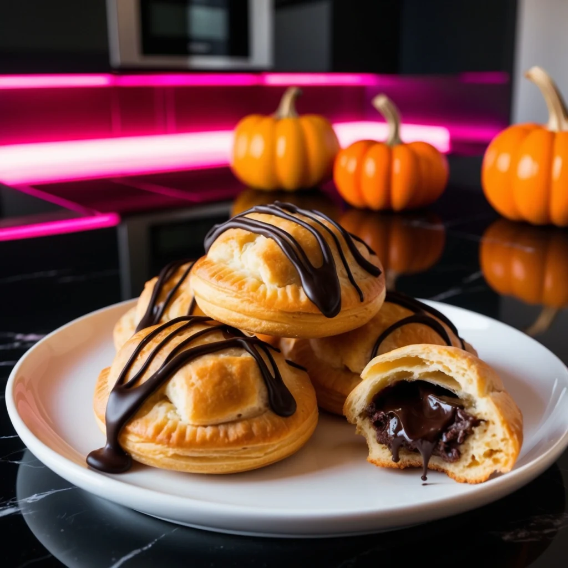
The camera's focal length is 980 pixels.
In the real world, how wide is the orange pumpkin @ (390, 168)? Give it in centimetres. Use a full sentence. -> The real-world width of the orange pumpkin @ (390, 168) is close to 9.5 centimetres.
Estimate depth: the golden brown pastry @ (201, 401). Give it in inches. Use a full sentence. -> From the viewpoint of this photo, the golden brown pastry @ (201, 401) is 15.1 inches away.
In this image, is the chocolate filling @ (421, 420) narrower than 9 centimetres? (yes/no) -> Yes
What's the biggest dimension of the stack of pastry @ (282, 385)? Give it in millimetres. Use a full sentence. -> Judging from the image, the stack of pastry @ (282, 385) is about 159 millimetres long.
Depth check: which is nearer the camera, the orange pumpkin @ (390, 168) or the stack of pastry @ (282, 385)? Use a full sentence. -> Of the orange pumpkin @ (390, 168) and the stack of pastry @ (282, 385), nearest the camera position is the stack of pastry.
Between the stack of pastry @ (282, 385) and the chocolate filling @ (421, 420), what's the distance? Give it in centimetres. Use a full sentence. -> The direct distance between the stack of pastry @ (282, 385) and the chocolate filling @ (421, 420) works out to 5.8 centimetres.
